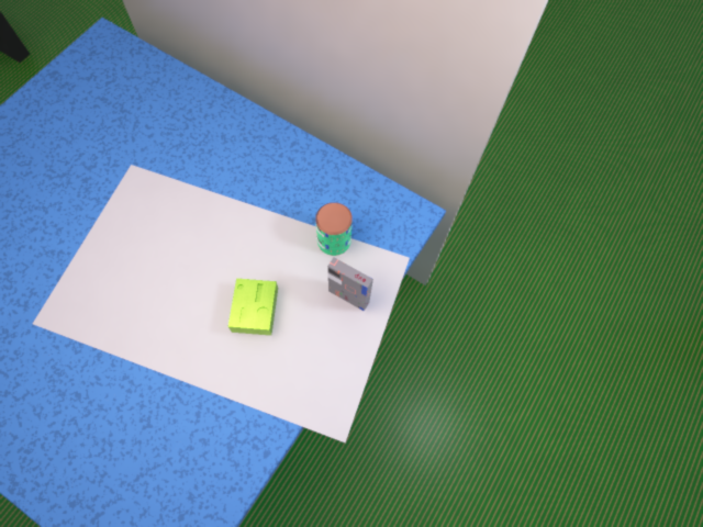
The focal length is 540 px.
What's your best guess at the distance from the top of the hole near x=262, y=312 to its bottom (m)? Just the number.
0.004

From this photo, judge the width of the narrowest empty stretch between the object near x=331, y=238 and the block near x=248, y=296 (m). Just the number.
0.124

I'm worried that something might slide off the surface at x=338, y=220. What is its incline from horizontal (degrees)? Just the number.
0

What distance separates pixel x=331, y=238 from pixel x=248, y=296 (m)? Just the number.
0.203

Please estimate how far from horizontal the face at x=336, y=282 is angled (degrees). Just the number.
90

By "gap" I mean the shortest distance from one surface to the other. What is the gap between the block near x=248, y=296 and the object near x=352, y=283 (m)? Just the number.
0.106

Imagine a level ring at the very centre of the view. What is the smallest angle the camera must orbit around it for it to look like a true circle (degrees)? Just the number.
23

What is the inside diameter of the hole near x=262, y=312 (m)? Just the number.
0.025

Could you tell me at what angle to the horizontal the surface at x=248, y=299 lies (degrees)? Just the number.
0

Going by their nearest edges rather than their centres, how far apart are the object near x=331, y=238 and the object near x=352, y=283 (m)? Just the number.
0.062

